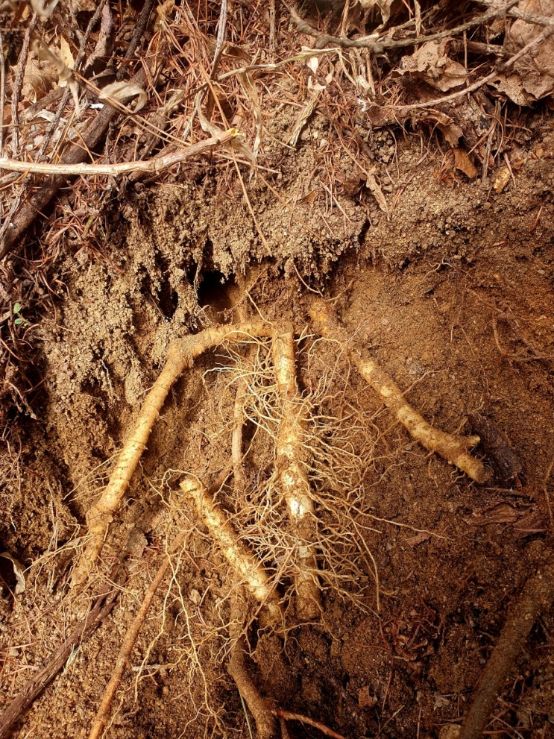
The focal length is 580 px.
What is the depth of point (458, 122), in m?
0.441
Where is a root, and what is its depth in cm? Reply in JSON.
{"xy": [297, 475], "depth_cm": 49.6}
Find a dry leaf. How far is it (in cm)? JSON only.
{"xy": [434, 66], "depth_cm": 42.6}
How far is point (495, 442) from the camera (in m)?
0.449
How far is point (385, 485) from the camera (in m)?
0.477
